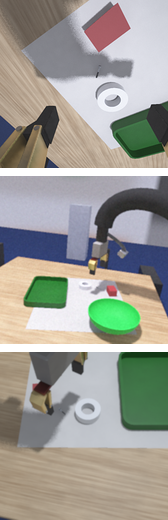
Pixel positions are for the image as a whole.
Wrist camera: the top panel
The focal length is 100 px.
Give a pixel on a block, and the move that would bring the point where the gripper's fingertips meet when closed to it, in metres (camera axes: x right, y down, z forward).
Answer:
[108,28], offset (0.008, -0.104, 0.010)

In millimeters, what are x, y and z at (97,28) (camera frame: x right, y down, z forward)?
(18, -70, 132)

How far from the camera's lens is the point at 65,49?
17.6 centimetres

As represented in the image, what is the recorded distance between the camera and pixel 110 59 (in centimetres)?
17.7

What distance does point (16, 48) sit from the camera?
7.16 inches

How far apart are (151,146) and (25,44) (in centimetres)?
40.4

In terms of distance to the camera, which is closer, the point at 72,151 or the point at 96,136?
the point at 96,136

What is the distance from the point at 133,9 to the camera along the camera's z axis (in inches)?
5.49

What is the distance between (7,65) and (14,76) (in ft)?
0.073

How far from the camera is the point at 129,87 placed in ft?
0.670

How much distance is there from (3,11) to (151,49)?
0.228 metres

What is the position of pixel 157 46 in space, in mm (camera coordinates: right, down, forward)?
(120, -61, 160)

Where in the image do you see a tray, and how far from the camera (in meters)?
(143, 133), 0.270 meters

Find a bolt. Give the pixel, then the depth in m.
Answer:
(98, 70), 0.186 m

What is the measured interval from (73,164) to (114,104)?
0.317 m

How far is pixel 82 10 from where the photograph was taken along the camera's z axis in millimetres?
146

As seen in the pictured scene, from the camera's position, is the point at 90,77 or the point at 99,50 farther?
the point at 90,77

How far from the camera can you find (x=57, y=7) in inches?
5.81

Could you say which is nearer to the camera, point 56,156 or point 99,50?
point 99,50

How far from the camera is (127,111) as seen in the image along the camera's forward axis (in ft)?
0.777
